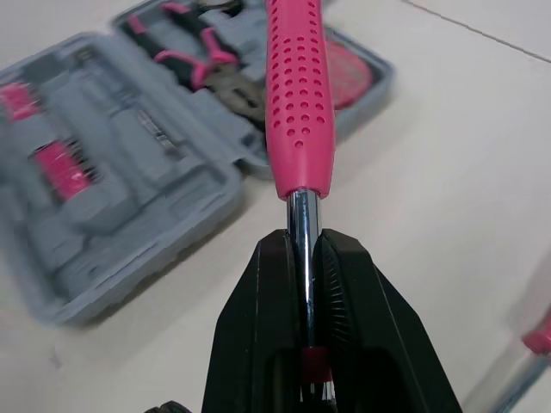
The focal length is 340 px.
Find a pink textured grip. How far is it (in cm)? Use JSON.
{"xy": [299, 107], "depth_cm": 10.2}
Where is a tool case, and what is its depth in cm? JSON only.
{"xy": [81, 249], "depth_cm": 18.0}
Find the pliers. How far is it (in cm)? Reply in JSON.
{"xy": [220, 77], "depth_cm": 22.4}
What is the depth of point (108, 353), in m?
0.162
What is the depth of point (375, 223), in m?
0.184
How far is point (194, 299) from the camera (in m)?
0.170
